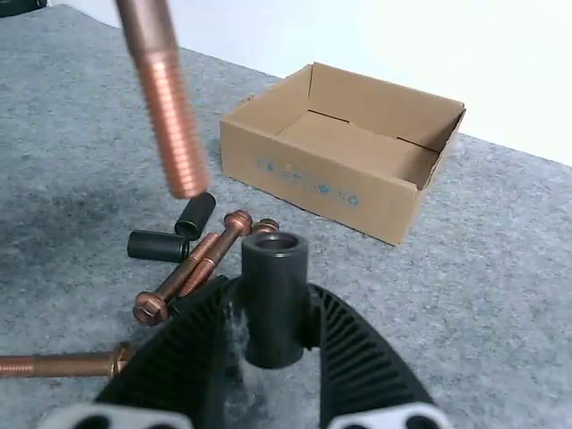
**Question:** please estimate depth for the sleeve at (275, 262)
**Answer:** approximately 4.1 in

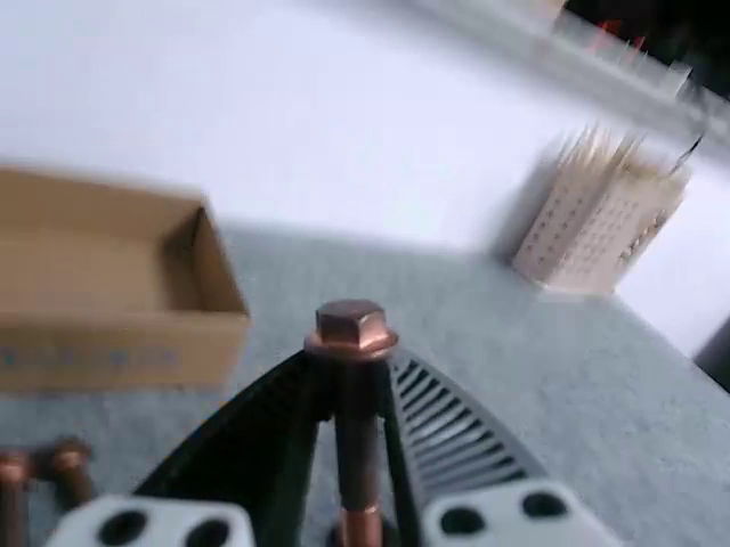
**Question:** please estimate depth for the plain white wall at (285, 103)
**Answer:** approximately 17.0 in

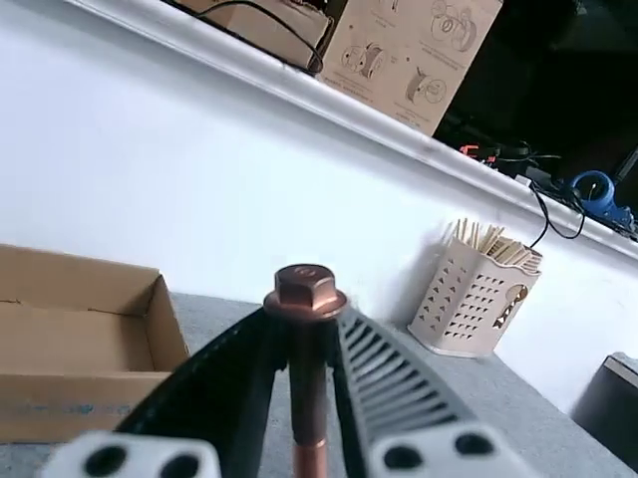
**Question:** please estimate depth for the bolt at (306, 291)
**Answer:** approximately 4.5 in

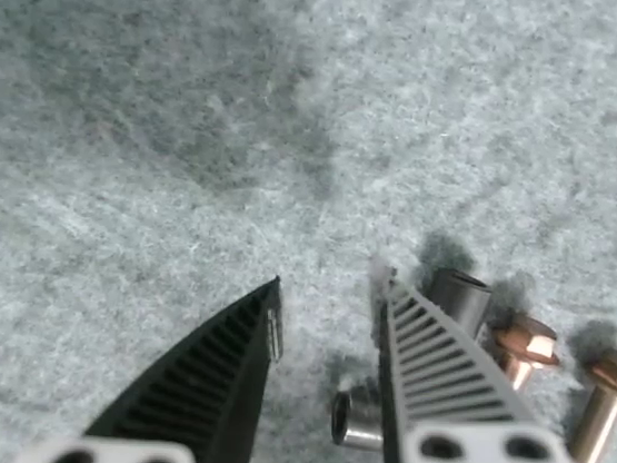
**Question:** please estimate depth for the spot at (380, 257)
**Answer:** approximately 6.1 in

